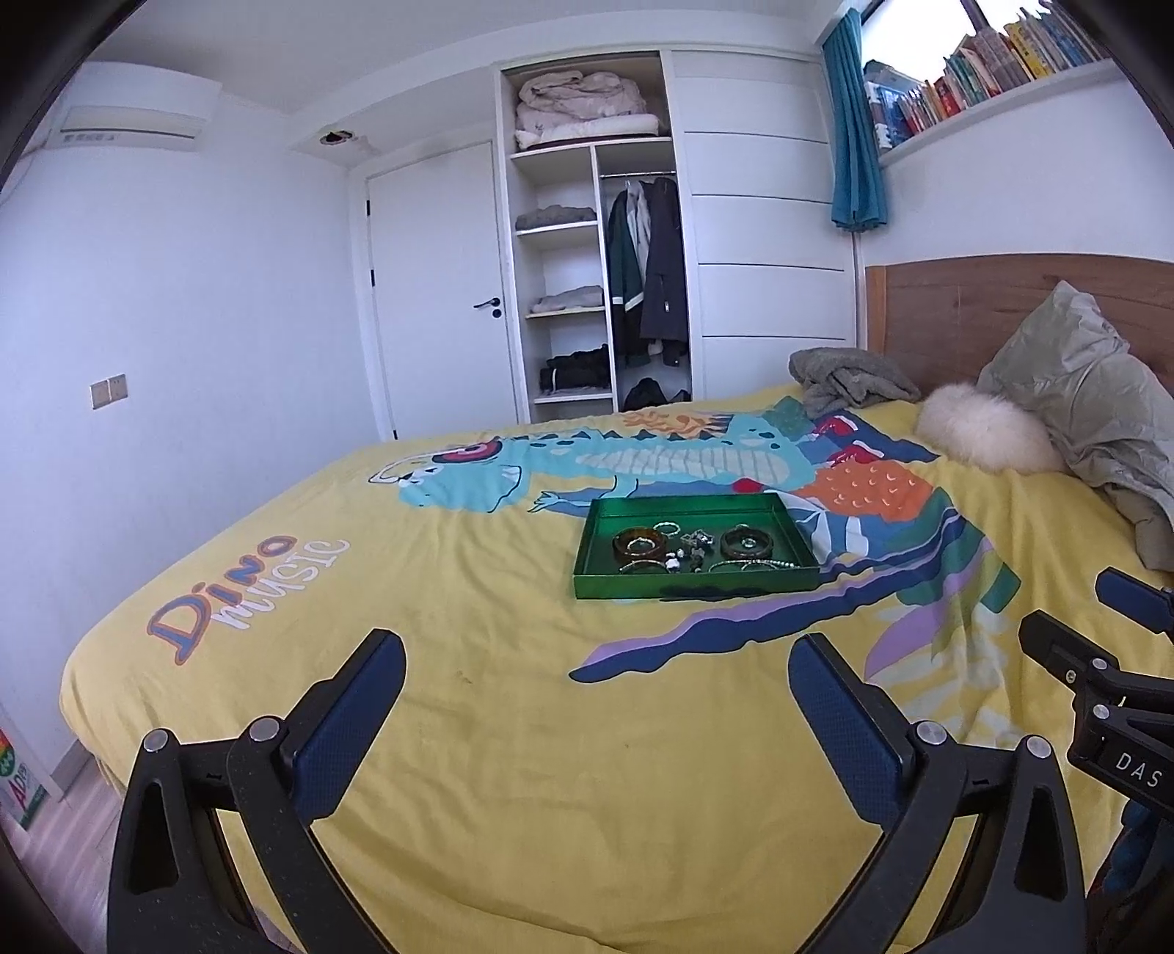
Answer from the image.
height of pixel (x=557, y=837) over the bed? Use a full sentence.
Measured up from the bed, pixel (x=557, y=837) is at 0 millimetres.

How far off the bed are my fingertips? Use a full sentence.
To bring its tips level with the bed, the hand must descend 242 millimetres.

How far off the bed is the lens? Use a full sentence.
The lens's height over the bed is 327 millimetres.

